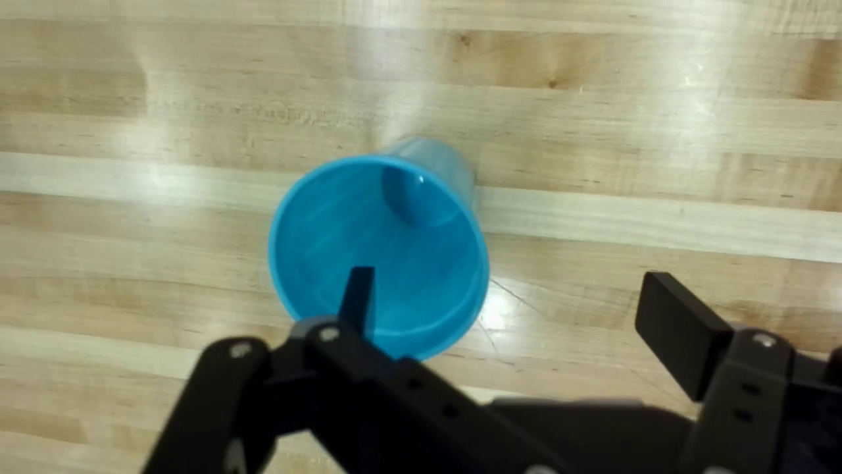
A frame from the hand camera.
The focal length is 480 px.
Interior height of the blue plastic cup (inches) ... 4.5
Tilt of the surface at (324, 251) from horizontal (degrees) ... 85
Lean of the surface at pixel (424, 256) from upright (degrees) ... 4
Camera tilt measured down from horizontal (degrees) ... 68
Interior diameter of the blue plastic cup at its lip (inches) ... 2.8
